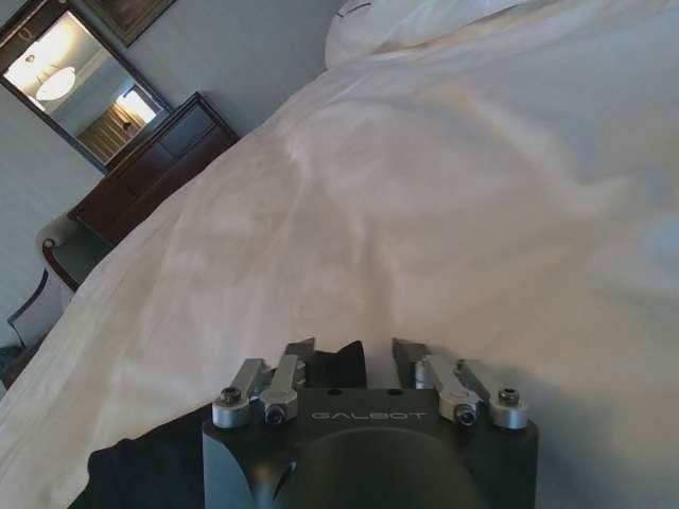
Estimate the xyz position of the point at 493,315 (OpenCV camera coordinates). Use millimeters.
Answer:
(65, 24, 171)

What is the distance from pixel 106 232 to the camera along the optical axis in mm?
2740

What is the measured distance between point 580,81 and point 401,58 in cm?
38.8

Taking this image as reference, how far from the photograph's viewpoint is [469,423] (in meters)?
0.117

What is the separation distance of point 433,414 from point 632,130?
163mm

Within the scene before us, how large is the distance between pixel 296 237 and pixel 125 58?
10.208ft

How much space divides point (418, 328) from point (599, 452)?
0.304 feet

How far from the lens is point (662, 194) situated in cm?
15.3

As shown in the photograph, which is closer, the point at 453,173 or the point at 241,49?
the point at 453,173

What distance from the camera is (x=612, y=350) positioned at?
12.8cm

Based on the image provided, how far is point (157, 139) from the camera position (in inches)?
103.13

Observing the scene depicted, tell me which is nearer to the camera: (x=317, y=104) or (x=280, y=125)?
(x=317, y=104)

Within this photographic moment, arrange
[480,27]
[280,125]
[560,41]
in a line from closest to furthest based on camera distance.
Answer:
[560,41] → [480,27] → [280,125]

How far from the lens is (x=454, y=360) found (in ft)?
0.563

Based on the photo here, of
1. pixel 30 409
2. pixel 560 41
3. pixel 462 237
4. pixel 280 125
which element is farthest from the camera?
pixel 280 125

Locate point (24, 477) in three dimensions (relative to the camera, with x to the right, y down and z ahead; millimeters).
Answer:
(-267, 189, 356)

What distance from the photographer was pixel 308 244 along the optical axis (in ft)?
1.087

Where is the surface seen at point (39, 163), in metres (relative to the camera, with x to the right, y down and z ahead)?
(-2.083, -0.666, 2.905)

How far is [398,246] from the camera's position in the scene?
9.99 inches

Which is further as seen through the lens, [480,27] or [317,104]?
[317,104]

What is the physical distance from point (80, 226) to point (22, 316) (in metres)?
1.063

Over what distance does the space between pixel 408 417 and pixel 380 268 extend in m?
0.135

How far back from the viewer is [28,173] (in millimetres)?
2910
